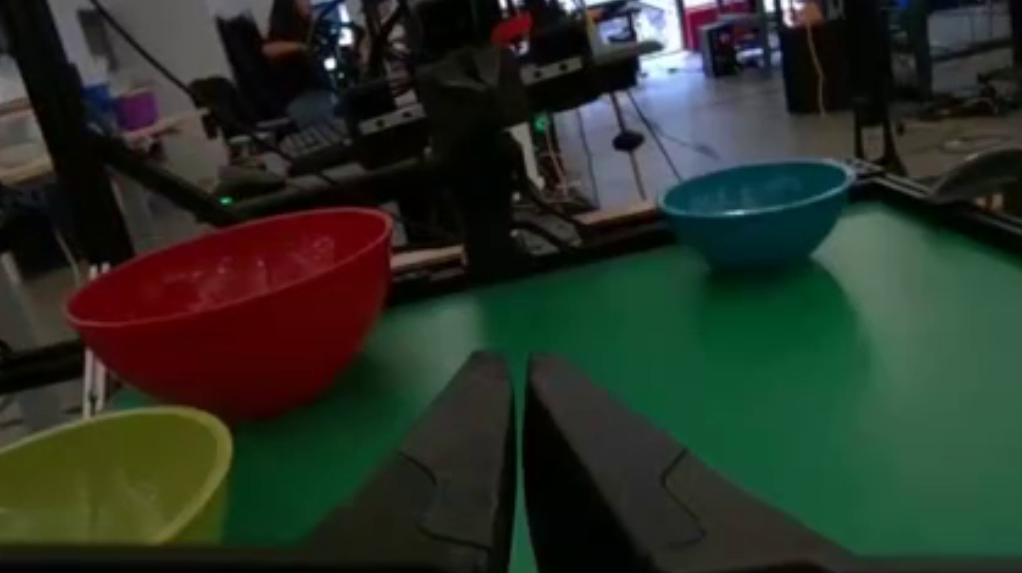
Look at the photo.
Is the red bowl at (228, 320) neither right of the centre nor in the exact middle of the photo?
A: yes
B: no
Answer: A: yes
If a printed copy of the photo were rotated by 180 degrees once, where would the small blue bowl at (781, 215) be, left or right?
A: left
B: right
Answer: A: left
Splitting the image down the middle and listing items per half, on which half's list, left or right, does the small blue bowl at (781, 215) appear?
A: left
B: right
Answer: B: right
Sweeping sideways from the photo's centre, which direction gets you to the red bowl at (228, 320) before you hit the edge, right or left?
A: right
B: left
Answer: B: left
